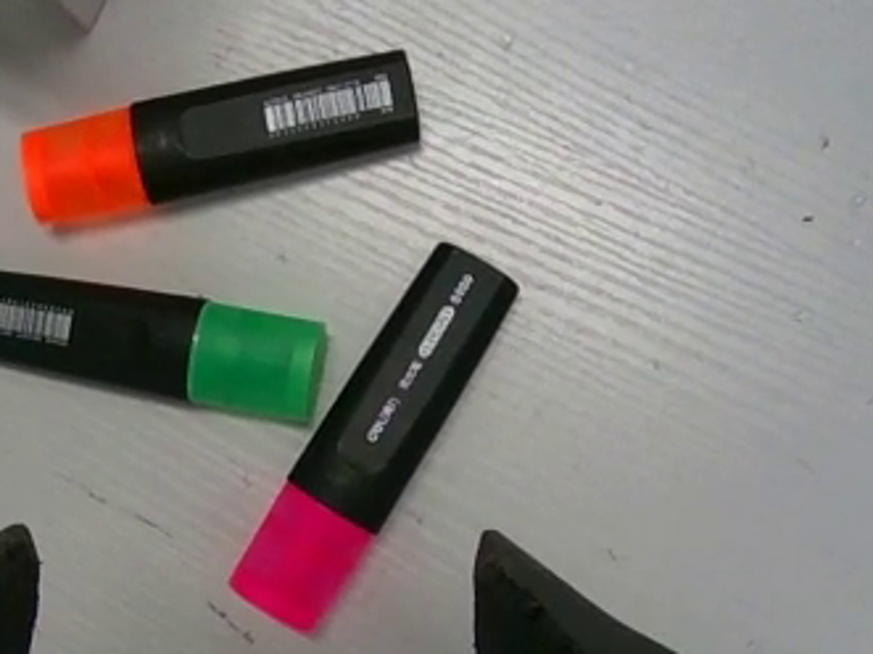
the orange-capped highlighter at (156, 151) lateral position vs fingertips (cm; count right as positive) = -3.1
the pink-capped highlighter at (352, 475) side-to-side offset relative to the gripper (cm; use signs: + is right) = 2.0
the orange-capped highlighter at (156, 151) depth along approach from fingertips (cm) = 14.4
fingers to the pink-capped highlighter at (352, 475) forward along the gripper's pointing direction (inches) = 3.0
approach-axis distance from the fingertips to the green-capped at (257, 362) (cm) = 10.0
